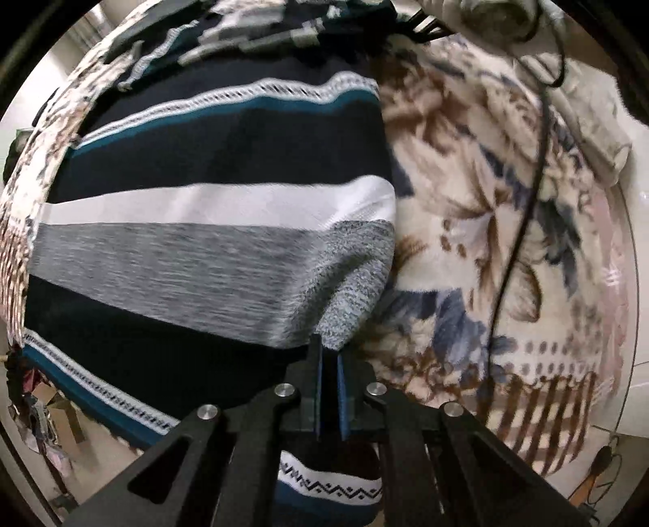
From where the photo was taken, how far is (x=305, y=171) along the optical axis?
0.471 ft

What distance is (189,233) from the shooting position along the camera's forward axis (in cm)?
14.0

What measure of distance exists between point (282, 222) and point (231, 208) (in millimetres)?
34

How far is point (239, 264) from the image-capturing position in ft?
0.460

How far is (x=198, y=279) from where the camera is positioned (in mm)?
140

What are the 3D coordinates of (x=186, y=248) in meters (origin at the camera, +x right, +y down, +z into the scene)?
(-0.088, -0.017, 0.140)

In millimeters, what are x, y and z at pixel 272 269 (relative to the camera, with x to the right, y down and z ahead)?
(-30, -3, 141)

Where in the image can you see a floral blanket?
[467,227]

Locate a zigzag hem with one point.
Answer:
[331, 489]

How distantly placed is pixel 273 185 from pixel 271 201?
1.1 centimetres

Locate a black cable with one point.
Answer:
(523, 227)

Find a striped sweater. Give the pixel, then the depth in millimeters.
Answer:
(211,227), 140 millimeters

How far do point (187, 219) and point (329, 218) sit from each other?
3.60 inches

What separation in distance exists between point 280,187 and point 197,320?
0.319ft

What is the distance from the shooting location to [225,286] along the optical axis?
14.0 centimetres

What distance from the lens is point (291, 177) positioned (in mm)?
143

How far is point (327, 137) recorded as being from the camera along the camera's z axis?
0.478 ft

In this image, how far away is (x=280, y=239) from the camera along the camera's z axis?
140 millimetres
